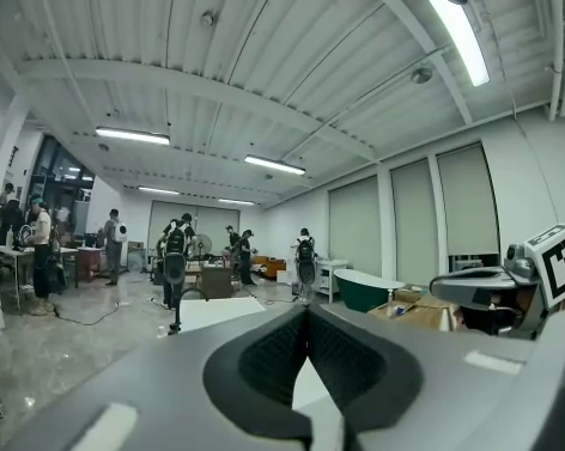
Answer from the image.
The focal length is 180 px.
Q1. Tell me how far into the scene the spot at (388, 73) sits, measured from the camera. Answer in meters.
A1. 1.369

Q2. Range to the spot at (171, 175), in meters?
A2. 4.606

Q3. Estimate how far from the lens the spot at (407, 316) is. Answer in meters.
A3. 1.235

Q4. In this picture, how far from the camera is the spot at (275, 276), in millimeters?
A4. 5837

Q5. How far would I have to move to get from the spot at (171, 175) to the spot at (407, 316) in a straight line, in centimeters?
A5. 576.3

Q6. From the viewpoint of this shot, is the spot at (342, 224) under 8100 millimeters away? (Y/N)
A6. Y

